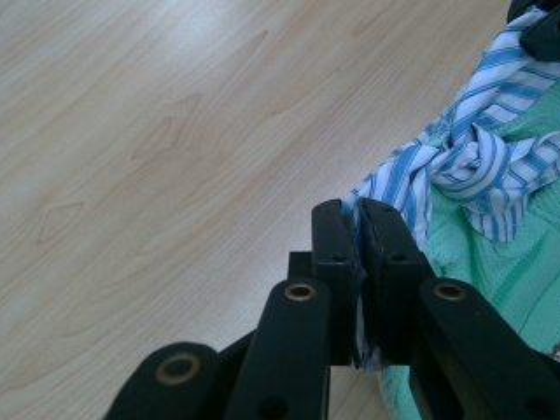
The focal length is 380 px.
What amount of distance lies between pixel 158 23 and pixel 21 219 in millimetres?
164

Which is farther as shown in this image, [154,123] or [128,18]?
[128,18]

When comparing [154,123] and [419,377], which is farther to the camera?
[154,123]

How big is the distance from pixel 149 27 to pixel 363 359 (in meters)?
0.28

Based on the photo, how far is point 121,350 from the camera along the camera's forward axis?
19.6 cm

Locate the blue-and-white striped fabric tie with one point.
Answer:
(475, 161)

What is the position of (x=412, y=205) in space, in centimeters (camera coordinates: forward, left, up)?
(9.3, -3.3, 0.1)

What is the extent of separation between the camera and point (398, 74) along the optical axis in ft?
0.83

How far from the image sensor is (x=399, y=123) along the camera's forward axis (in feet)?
0.78

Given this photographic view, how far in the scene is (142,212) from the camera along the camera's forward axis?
8.87 inches

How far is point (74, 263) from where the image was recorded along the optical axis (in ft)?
0.71

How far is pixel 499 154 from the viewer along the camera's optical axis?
0.10 m

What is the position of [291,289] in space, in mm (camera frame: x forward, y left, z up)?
(72, -2, -15)

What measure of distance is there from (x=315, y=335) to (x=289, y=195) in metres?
0.17

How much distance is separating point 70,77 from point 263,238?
0.585 feet

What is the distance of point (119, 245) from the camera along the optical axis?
218mm

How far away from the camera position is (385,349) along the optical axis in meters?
0.08

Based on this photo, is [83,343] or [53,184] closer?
[83,343]
